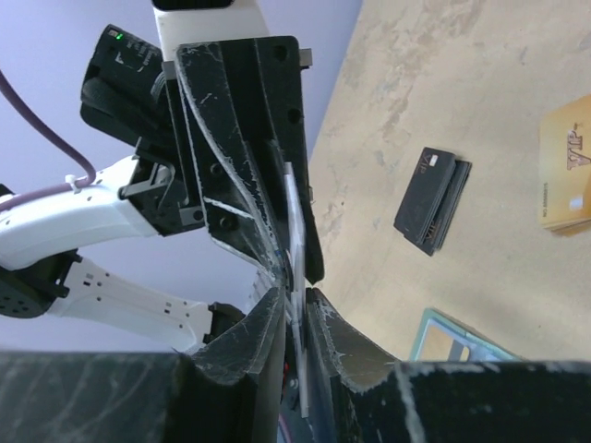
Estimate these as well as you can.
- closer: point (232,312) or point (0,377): point (0,377)
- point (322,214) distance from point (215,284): 34.9 cm
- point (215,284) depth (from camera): 89.1 cm
